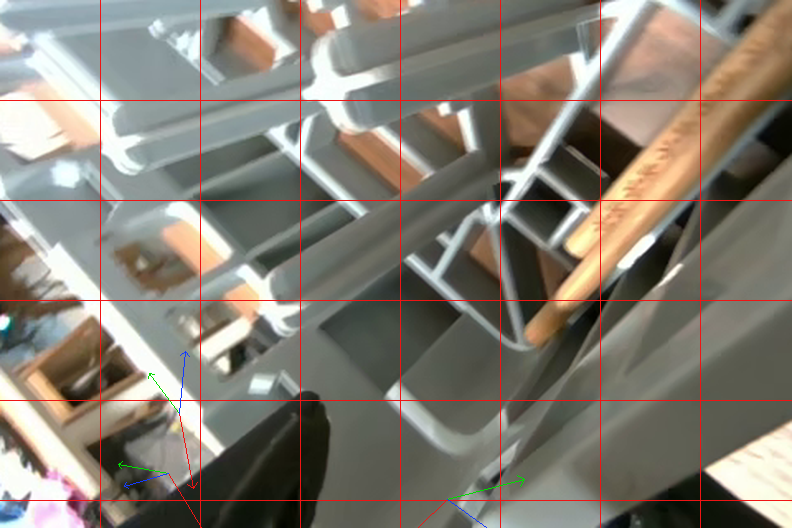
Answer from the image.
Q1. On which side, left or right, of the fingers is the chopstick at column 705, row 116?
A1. right

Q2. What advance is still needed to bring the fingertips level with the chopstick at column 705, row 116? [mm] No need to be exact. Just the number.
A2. 40

